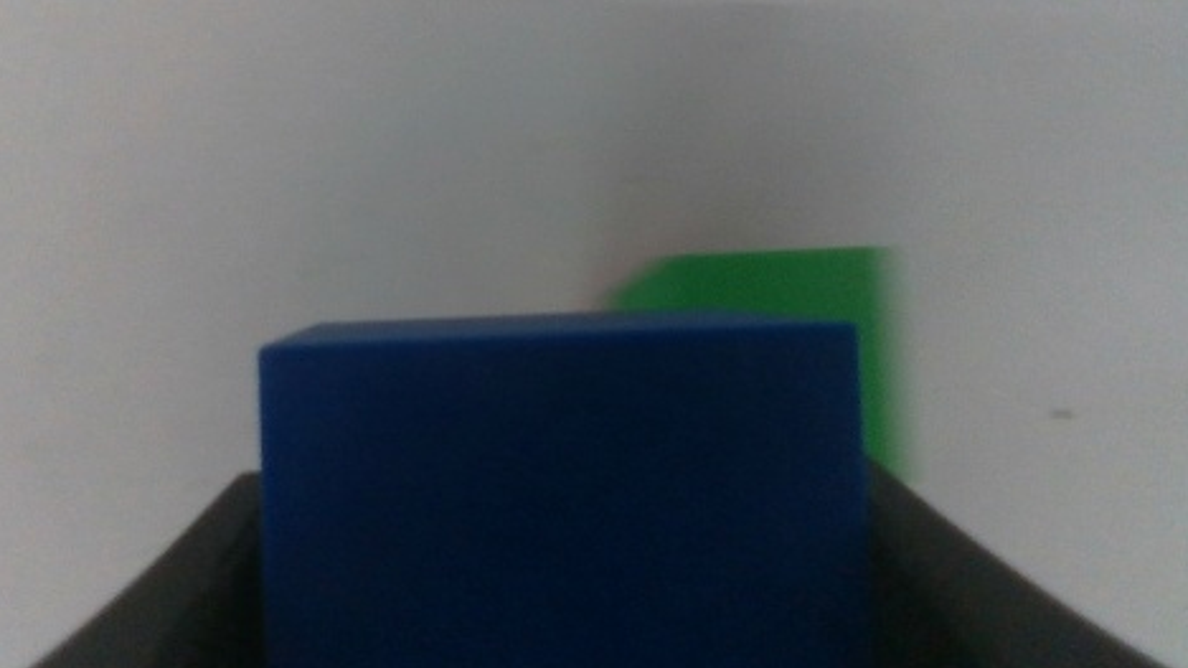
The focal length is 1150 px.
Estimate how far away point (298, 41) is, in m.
0.329
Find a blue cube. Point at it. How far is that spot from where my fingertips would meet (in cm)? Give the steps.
Where the fingertips would meet: pixel (560, 551), depth ≈ 11.9 cm
Blue cube: pixel (564, 483), depth ≈ 9.8 cm
Ahead = object depth - fingertip depth = 9.8 - 11.9 = -2.1 cm
Right of the fingertips ≈ 0.0 cm
Down from the fingertips ≈ -1.1 cm
Distance = sqrt(ahead^2 + right^2 + down^2) = sqrt((-2.1)^2 + 0.0^2 + (-1.1)^2) = 2.4 cm
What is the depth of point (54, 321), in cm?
30.5
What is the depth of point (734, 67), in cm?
35.1
